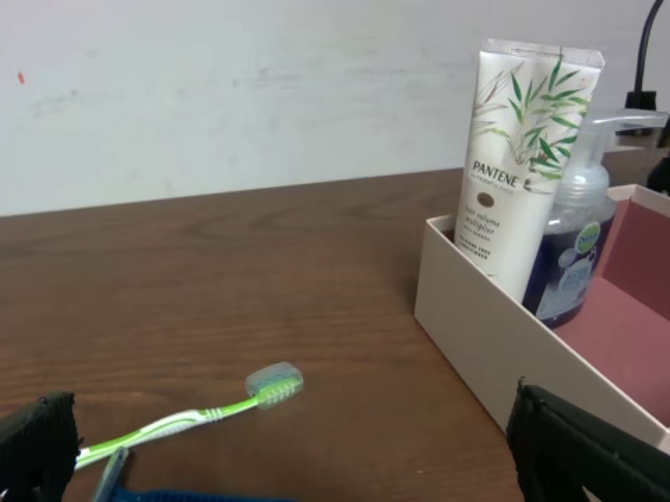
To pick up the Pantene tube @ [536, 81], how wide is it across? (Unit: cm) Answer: 5.4 centimetres
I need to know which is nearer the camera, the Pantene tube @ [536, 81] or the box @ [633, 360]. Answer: the Pantene tube
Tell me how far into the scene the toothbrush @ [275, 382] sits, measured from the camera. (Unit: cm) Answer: 31.8 centimetres
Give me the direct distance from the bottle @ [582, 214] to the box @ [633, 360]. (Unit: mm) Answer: 120 millimetres
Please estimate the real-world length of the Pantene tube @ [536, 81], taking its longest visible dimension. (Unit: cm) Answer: 13.0 centimetres
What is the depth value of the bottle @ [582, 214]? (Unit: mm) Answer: 304 millimetres
